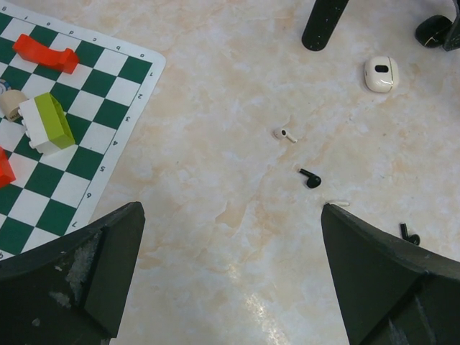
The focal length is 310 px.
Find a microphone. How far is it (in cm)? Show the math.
Pixel: (323, 22)
Opposite edges: (310, 16), (334, 27)
Size in the image = √((334 − 310)² + (27 − 16)²) = 26 px
True size ≈ 3.7 cm
Depth = focal length × true size / size in the image = 310 × 3.7 / 26 = 44.1 cm
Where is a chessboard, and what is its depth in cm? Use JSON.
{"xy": [28, 215], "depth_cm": 37.2}
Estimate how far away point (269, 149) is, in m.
0.411
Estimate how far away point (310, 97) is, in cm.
43.6
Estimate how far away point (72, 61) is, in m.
0.424
